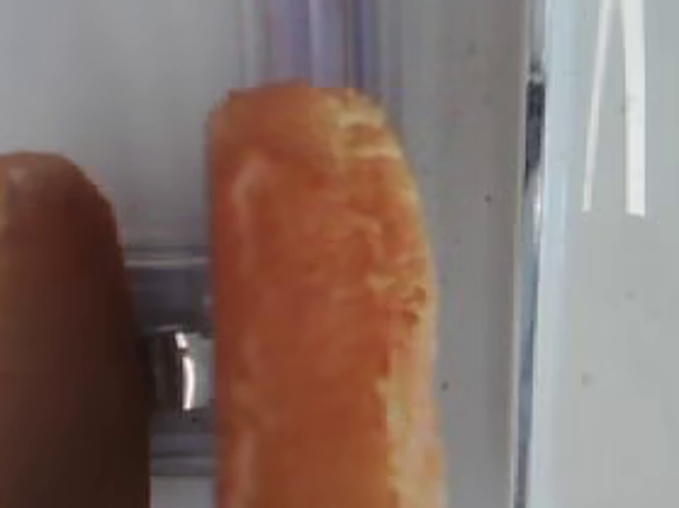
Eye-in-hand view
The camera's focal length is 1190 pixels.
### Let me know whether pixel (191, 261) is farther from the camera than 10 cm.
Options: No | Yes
Yes

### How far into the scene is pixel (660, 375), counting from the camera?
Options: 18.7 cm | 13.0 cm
18.7 cm

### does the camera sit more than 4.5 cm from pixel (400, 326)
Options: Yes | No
Yes

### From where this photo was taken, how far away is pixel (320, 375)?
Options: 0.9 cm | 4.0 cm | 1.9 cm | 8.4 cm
8.4 cm

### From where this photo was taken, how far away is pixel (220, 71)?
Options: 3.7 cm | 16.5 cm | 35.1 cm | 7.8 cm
16.5 cm

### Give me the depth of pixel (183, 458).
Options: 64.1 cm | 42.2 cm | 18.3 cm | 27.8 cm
18.3 cm

